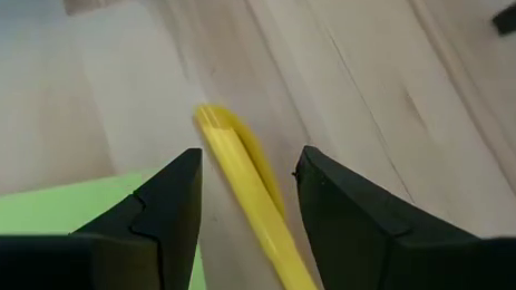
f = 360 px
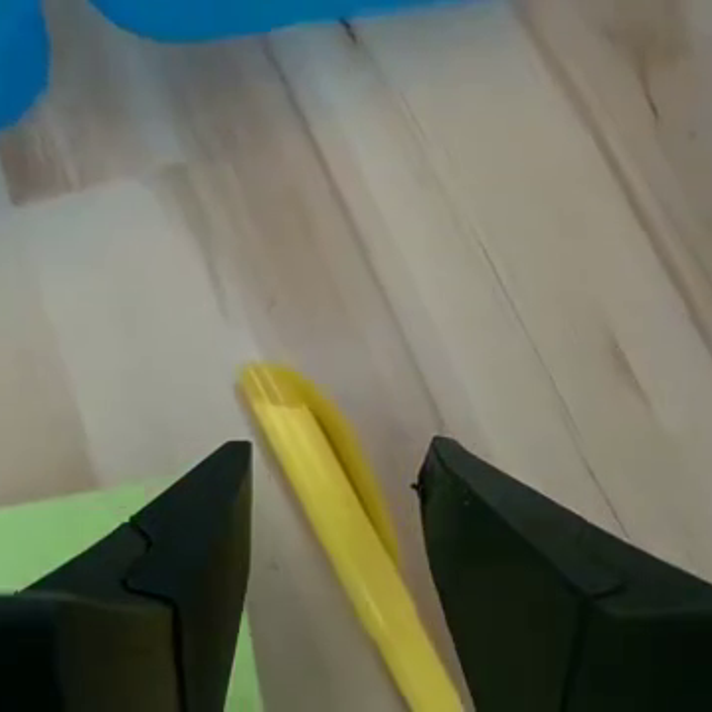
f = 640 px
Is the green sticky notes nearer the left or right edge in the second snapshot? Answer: left
